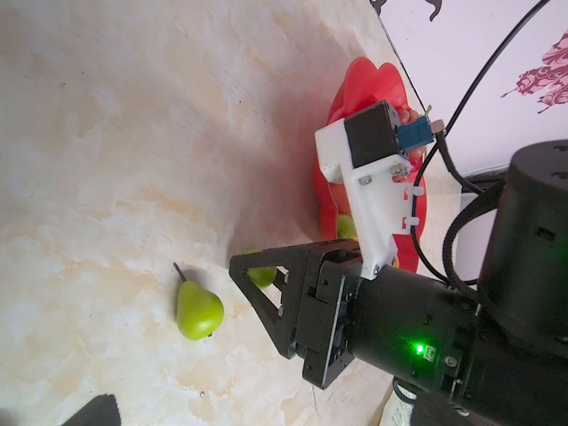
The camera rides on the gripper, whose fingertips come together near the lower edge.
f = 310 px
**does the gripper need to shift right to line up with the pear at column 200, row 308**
no

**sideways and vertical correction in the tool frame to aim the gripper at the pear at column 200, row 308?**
37 mm left, 40 mm down

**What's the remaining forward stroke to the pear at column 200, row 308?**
98 mm

